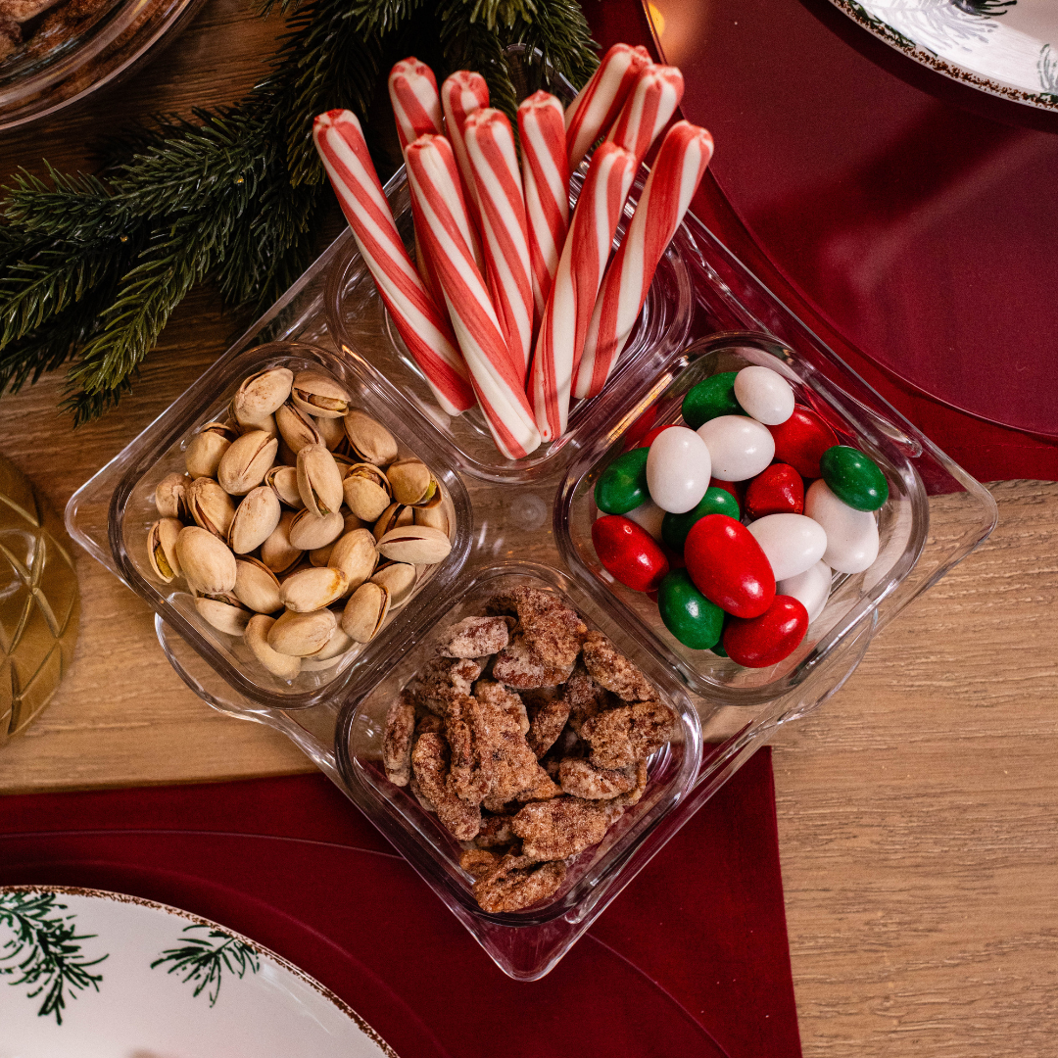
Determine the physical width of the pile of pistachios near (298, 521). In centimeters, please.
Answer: about 8.8 cm
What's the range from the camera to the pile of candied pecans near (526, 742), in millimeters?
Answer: about 380 mm
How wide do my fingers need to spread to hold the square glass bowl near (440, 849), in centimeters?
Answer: about 10.6 cm
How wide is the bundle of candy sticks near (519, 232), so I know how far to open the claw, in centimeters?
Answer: about 10.8 cm
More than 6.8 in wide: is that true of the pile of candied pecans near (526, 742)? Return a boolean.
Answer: false
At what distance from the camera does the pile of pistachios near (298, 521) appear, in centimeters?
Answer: about 36.5 cm
